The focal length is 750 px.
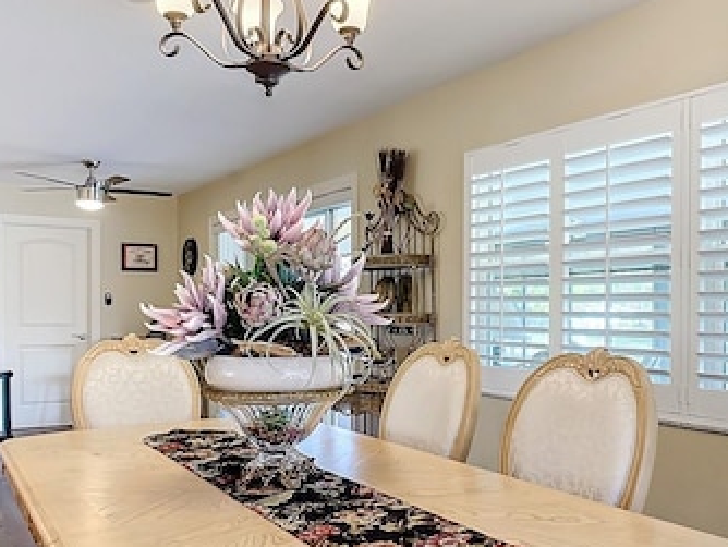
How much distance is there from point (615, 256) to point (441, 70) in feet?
4.53

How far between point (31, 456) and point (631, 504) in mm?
1675

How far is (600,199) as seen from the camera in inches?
121

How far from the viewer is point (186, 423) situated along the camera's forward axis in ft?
9.25

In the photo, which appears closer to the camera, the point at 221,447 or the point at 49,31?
the point at 221,447

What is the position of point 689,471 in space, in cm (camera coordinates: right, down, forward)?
(120, 73, 267)

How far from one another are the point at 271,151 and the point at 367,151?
4.29ft

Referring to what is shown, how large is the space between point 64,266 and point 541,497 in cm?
693

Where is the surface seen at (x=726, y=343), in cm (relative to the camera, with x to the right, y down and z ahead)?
(128, 25, 257)

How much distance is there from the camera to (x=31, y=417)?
7428 mm

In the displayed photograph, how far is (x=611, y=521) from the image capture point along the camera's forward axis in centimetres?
148

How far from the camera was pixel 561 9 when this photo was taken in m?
2.99

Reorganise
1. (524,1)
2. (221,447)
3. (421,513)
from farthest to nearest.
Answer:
(524,1) > (221,447) > (421,513)

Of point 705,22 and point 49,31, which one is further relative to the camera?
point 49,31

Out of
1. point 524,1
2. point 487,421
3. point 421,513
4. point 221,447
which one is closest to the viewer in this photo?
point 421,513

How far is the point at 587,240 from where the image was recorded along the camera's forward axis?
3.14 meters

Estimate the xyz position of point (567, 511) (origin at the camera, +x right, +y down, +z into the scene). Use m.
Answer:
(0.44, 0.51, 1.57)

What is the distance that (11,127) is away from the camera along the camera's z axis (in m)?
5.10

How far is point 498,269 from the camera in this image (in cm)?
362

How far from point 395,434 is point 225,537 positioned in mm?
1319

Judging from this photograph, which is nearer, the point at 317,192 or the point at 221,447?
the point at 221,447

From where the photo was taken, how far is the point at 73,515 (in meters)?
1.59

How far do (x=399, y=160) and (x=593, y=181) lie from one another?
140cm
